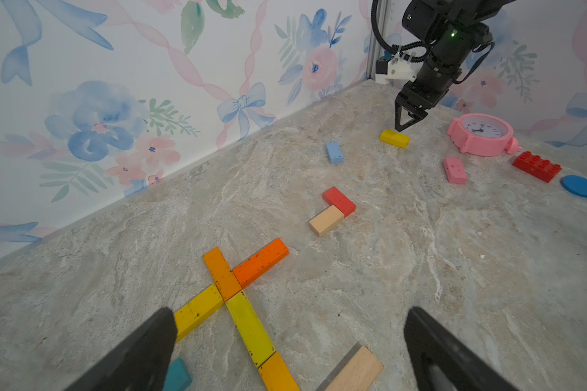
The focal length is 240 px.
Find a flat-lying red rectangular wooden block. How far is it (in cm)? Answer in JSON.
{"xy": [247, 272], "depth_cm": 36.8}
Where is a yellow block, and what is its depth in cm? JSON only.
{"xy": [254, 336], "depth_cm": 30.8}
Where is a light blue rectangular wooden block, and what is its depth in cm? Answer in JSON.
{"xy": [333, 146], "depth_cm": 56.5}
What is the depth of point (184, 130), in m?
0.56
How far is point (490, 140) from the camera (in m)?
0.50
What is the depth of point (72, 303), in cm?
37.1
